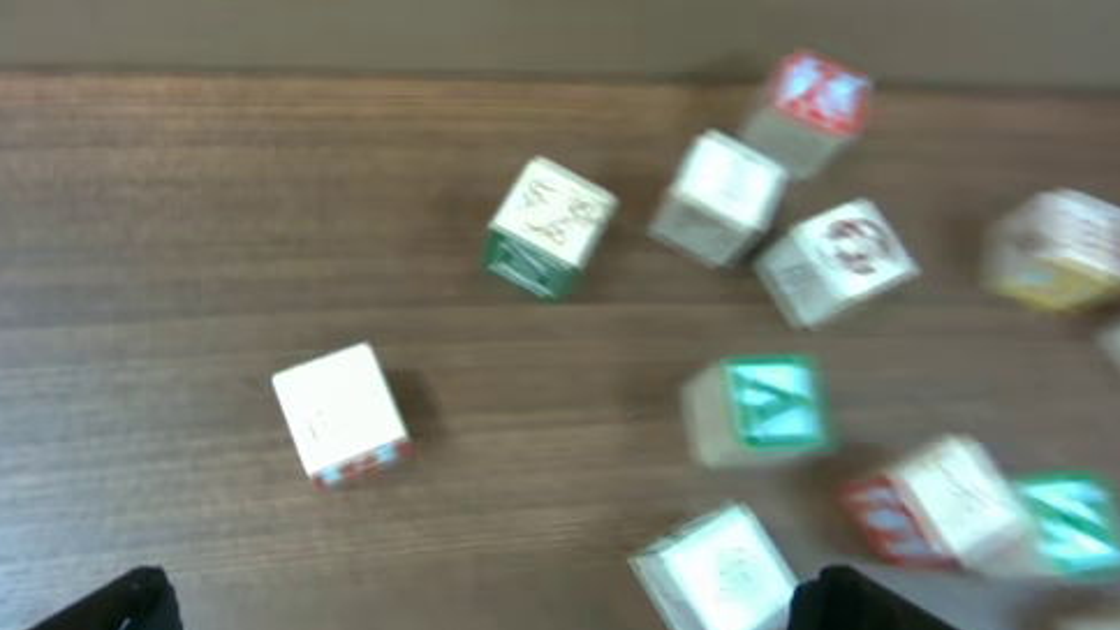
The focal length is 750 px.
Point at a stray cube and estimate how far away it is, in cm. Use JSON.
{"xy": [341, 411], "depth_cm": 21.0}
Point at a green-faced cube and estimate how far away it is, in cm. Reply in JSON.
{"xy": [551, 221], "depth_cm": 23.9}
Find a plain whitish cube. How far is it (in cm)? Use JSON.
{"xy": [716, 575], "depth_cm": 21.0}
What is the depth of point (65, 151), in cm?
25.7
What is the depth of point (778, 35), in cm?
28.9
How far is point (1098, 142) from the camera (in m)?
0.328
